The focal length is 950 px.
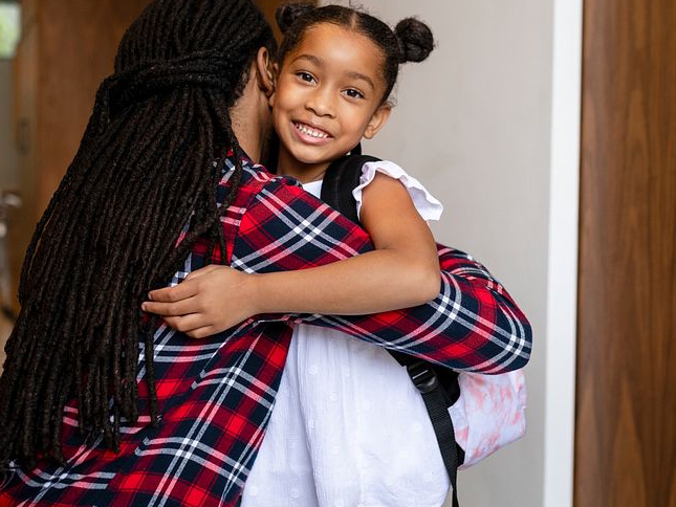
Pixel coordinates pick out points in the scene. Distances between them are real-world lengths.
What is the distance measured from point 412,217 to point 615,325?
0.86m

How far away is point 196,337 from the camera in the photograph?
3.28 feet

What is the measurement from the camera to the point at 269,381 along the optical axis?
1083mm

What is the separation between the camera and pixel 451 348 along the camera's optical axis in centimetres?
107

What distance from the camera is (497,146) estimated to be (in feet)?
6.47

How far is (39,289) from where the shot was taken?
1028 millimetres

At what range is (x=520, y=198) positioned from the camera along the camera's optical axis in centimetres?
190

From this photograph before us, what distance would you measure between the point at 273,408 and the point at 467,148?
3.69 ft

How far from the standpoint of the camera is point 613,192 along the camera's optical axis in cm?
180

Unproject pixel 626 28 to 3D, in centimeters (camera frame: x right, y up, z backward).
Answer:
(52, 41, -175)

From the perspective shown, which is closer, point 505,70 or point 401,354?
point 401,354

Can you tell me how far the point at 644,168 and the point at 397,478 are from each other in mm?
865

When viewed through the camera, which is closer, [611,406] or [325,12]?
[325,12]

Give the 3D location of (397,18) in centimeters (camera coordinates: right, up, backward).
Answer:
(15, 59, -236)

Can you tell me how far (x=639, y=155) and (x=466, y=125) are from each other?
17.7 inches

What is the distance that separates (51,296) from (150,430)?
0.59 ft

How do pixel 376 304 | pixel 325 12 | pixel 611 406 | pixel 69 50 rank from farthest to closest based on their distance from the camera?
pixel 69 50 > pixel 611 406 > pixel 325 12 > pixel 376 304

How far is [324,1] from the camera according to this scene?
110 inches

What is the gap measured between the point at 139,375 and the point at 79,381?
65mm

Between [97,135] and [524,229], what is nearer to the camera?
[97,135]

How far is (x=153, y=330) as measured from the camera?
100 cm

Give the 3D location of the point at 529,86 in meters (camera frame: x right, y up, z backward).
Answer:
(0.37, 0.32, -1.85)

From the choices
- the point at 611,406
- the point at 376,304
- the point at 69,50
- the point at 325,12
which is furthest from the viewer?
the point at 69,50
